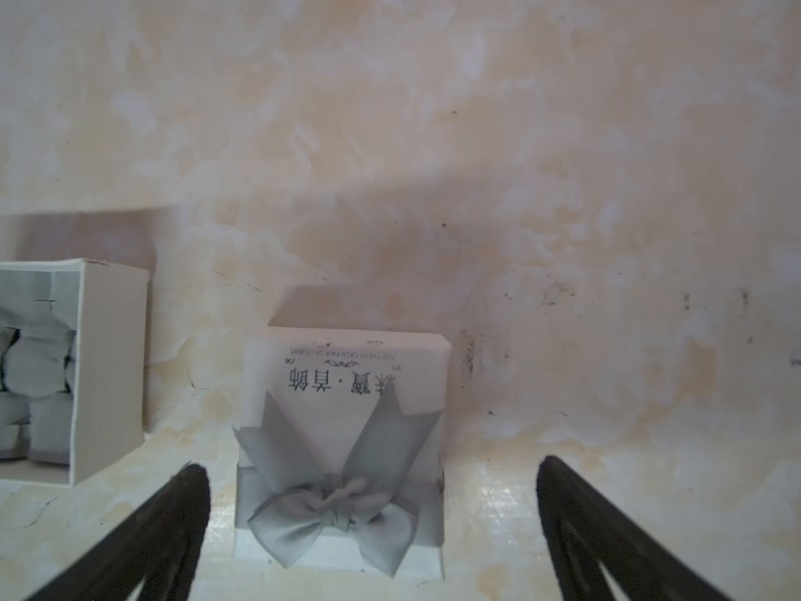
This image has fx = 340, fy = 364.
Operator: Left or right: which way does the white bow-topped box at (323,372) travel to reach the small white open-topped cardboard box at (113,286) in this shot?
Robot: Left
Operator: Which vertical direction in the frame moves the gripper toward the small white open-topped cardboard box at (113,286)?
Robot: Up
